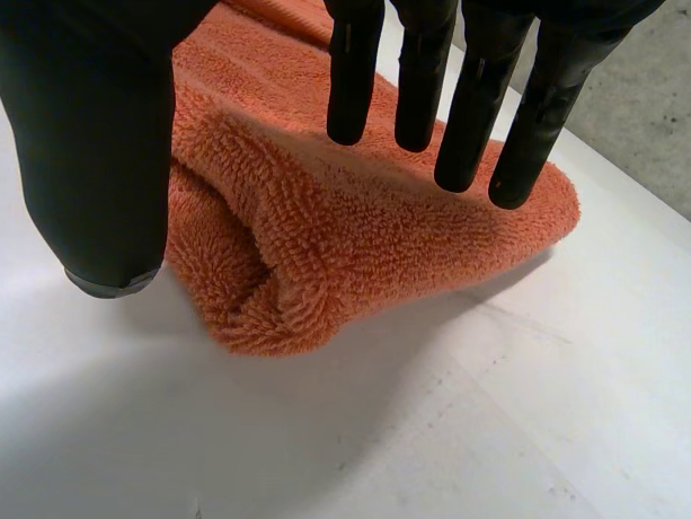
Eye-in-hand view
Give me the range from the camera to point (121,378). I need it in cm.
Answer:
About 10.5cm.
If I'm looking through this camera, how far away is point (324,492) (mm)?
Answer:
About 107mm.
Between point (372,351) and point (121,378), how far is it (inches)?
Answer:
About 3.0in.
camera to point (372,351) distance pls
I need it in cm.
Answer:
About 14.8cm.
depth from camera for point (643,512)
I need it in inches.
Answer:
About 5.9in.
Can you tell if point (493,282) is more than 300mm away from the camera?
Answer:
No.
